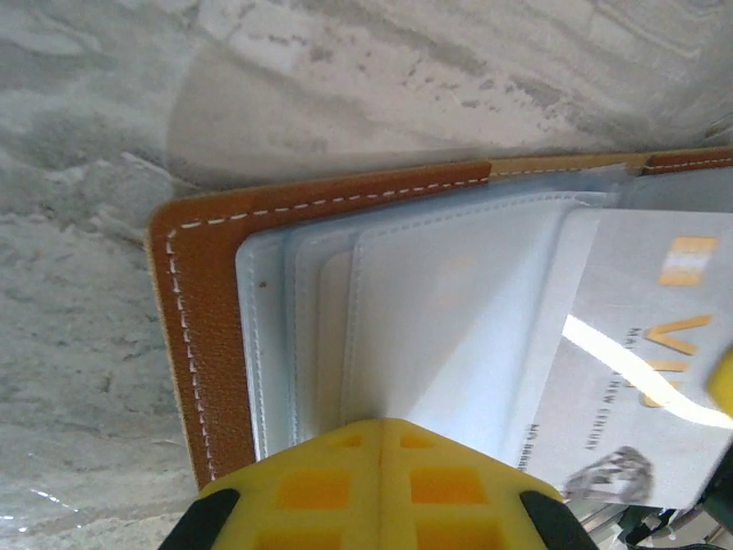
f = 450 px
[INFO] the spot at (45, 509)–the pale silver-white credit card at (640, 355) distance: 0.127 metres
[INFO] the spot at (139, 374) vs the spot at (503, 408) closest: The spot at (139, 374)
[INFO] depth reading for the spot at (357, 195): 0.071 metres
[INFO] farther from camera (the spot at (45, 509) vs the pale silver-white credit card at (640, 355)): The pale silver-white credit card at (640, 355)
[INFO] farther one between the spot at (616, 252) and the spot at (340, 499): The spot at (616, 252)
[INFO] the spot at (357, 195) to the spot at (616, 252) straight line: 0.058 metres
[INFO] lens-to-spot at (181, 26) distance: 0.051 metres
